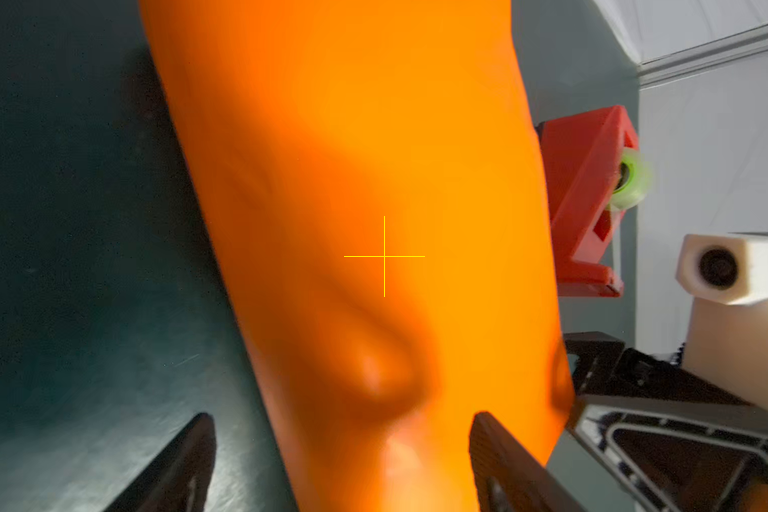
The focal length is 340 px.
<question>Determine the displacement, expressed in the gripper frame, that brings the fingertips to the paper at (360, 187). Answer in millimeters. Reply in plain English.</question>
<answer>In the end effector's own frame, reaching the paper at (360, 187) takes a move of 6 mm to the right, 60 mm up and 26 mm forward.</answer>
